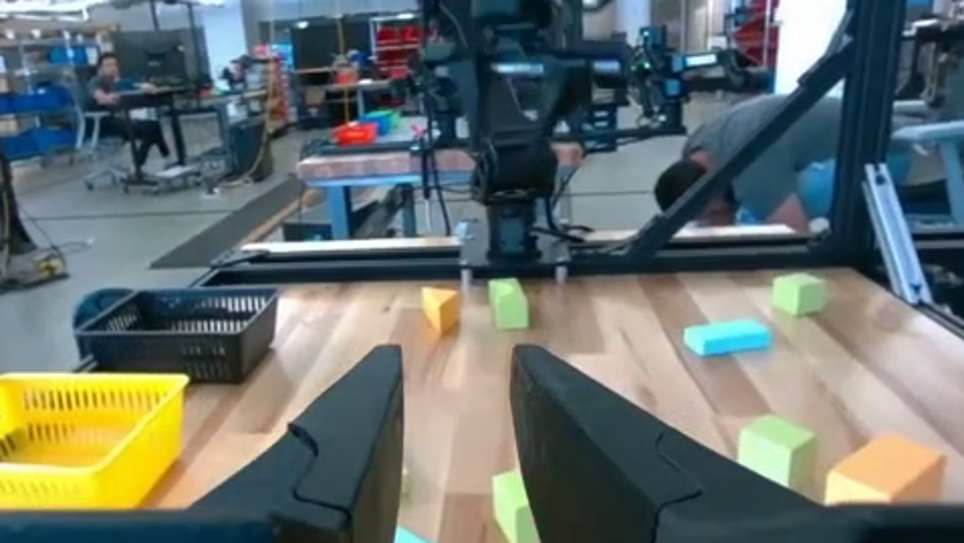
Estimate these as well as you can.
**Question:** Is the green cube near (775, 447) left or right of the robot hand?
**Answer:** right

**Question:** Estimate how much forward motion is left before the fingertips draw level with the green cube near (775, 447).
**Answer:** 219 mm

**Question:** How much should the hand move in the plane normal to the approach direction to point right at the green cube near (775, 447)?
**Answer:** right: 202 mm / down: 171 mm

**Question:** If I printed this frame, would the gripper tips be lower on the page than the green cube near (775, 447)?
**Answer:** no

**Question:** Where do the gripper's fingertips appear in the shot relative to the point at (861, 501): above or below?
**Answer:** above

